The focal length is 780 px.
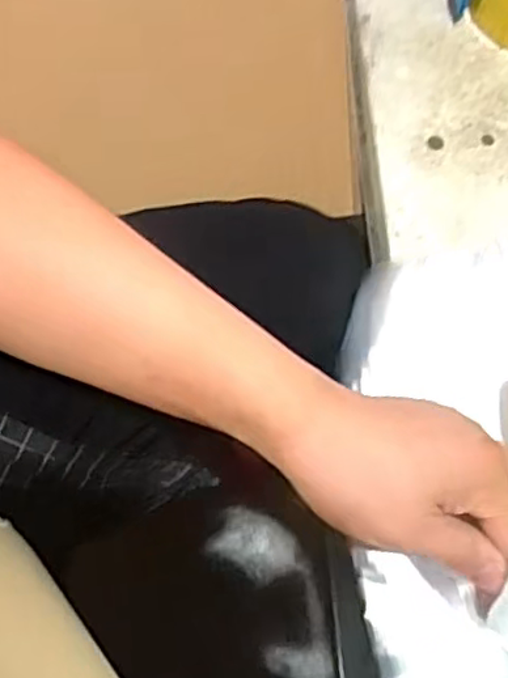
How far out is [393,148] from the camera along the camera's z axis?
48.5 centimetres

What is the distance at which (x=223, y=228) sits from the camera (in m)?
0.482

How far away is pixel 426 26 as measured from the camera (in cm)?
51.5

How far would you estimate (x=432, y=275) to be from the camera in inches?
17.23

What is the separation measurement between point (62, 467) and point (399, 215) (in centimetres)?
24.5

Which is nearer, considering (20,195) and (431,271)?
(20,195)

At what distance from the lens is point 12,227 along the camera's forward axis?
1.025 ft

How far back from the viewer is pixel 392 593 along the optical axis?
39.4 centimetres

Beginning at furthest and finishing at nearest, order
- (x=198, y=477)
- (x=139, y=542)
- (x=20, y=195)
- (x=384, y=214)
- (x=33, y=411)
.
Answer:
(x=139, y=542) > (x=198, y=477) > (x=384, y=214) > (x=33, y=411) > (x=20, y=195)

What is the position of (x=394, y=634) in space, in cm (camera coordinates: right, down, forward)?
(6.9, 14.6, 38.9)

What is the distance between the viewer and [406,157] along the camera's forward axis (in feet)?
1.589

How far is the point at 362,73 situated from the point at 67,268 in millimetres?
264

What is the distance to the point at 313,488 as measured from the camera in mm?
342

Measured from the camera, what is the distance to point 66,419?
42.2cm

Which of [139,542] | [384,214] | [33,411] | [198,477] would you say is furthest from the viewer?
[139,542]

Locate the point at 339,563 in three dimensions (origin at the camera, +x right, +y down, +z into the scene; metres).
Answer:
(0.108, 0.287, 1.003)

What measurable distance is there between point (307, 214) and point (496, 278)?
11.6 centimetres

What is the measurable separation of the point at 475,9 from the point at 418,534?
0.344 m

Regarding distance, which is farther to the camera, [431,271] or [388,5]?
[388,5]

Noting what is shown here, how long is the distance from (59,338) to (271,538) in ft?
2.416

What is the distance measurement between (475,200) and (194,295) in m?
0.216

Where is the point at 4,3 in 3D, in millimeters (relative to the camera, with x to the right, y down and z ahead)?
(-167, -224, 519)
